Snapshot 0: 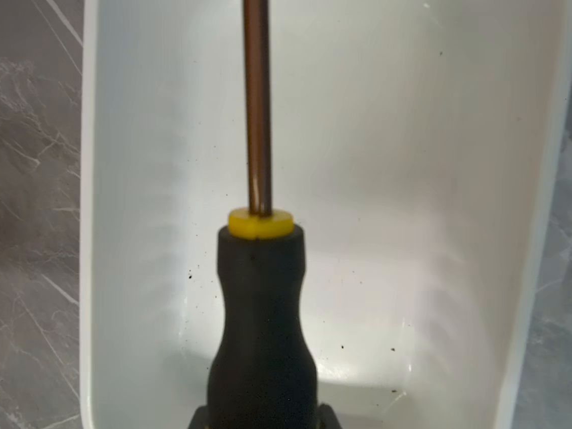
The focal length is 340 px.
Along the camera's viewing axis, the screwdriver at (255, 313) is 69 mm out.
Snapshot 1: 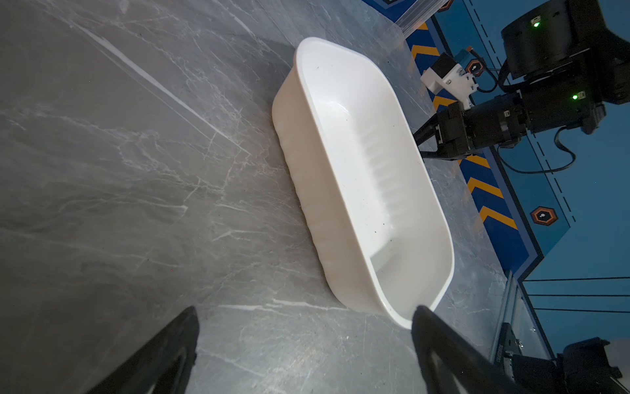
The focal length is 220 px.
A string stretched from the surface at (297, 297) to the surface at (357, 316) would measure 75 mm.
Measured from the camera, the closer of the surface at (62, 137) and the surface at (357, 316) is the surface at (62, 137).
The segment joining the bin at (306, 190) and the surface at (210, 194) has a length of 79 mm.
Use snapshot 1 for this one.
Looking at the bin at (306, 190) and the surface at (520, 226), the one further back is the surface at (520, 226).
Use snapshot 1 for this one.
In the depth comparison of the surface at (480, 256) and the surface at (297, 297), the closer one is the surface at (297, 297).
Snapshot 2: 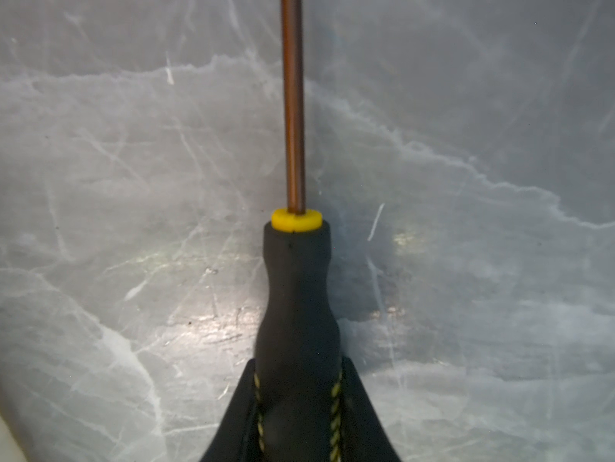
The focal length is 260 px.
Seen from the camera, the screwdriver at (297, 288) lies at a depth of 70 mm.
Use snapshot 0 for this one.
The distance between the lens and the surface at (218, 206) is 190 mm.
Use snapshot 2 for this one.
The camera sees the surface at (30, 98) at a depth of 74 mm.
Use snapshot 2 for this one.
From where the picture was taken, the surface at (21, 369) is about 106 mm away.
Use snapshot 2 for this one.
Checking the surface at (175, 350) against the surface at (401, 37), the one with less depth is the surface at (401, 37).
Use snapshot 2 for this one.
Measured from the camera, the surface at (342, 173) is 75 mm away.
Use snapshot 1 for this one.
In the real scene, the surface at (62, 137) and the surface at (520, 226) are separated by 841 mm, point to point.
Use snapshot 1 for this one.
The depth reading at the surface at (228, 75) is 208 mm.
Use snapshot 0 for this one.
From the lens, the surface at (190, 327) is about 197 mm away.
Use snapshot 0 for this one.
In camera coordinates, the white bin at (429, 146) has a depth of 175 mm.
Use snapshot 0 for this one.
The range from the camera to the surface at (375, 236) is 183 mm.
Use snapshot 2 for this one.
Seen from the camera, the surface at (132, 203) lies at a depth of 82 mm.
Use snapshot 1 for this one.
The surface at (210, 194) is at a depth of 166 mm.
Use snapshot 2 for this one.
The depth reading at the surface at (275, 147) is 74 mm.
